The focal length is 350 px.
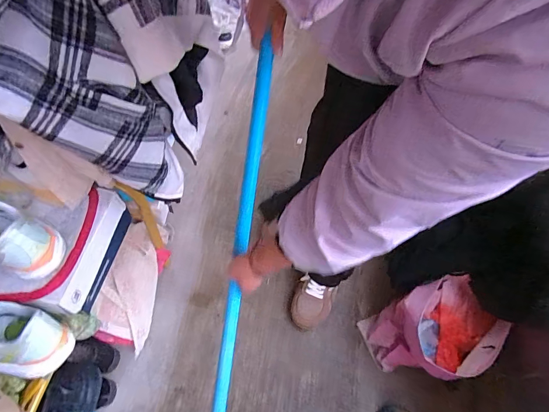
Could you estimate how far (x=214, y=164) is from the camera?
3.638 feet

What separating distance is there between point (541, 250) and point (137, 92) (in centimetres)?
89.6

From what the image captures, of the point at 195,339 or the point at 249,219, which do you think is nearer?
the point at 249,219

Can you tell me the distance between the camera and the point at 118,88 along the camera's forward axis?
41.2cm

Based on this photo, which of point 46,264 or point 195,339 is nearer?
point 46,264

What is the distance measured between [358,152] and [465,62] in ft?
0.423

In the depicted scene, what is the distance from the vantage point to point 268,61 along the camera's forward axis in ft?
1.836

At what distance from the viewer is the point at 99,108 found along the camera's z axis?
15.70 inches

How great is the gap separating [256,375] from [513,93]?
2.635 ft

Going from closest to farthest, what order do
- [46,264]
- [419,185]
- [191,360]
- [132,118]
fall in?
[419,185] < [132,118] < [46,264] < [191,360]

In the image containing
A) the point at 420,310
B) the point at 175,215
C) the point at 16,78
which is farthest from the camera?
the point at 175,215

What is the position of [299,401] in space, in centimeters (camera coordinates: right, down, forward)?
(5.3, 43.7, 78.8)

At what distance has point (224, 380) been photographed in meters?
0.612

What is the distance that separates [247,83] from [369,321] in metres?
0.901

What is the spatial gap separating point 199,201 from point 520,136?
92.6cm

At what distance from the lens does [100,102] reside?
396mm

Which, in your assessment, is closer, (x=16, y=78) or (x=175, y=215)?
(x=16, y=78)

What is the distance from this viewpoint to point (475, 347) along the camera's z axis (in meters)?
0.755

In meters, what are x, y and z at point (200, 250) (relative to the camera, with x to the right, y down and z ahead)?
(-0.207, 0.123, 0.961)

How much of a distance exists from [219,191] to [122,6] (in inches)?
28.36

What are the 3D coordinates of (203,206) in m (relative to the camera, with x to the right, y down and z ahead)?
(-0.212, 0.003, 1.026)

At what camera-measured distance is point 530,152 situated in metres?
0.180

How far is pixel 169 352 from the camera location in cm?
82.8
